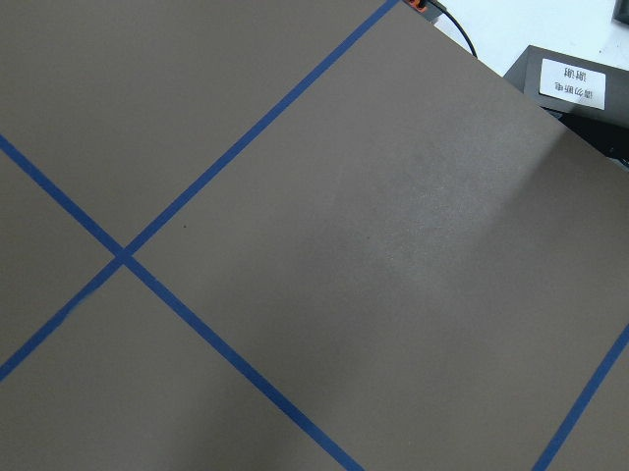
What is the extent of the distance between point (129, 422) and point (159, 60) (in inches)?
13.67

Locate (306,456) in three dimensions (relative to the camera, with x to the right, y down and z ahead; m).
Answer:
(-0.007, 0.189, 0.383)

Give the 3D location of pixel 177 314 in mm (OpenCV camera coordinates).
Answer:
(-122, 72, 404)

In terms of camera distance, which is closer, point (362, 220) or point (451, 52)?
point (362, 220)

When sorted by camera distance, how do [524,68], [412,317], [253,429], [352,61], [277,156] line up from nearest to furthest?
[253,429], [412,317], [277,156], [352,61], [524,68]

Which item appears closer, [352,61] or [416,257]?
[416,257]

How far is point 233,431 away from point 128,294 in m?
0.151

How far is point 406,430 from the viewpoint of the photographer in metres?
0.394

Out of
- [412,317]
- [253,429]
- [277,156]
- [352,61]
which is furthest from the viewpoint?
[352,61]

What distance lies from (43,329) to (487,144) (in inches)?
17.93

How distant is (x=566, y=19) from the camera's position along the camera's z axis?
637 millimetres

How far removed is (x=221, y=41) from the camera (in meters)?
0.474

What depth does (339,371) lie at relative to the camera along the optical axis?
1.319 ft

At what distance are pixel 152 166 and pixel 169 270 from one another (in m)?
0.104

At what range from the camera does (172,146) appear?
1.451 feet

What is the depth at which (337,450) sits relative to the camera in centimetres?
38.6

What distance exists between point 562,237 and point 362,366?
237 millimetres

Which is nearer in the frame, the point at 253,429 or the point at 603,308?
the point at 253,429

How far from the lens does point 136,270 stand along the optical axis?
16.19 inches

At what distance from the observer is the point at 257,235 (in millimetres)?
427

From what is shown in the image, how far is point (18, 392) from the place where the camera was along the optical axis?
1.244ft

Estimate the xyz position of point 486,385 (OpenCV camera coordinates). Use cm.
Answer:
(15.5, 13.7, 40.8)

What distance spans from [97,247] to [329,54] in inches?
11.89
